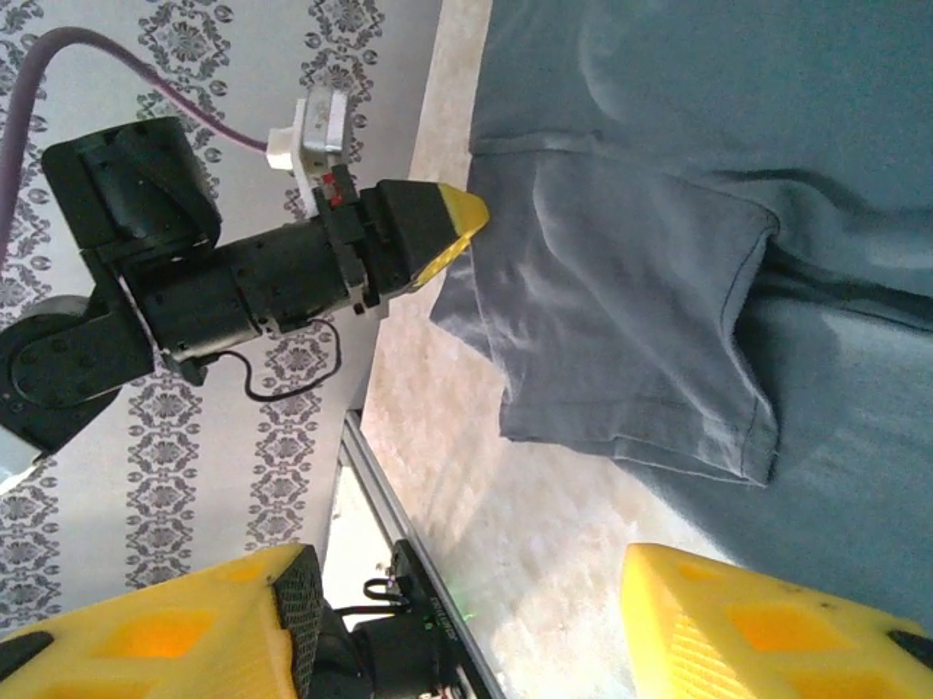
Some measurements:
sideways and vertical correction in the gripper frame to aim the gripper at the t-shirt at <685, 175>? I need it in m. right 0.096 meters, then up 0.035 meters
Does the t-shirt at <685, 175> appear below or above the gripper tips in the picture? above
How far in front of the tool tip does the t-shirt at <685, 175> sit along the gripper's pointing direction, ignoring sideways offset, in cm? 19.0 centimeters
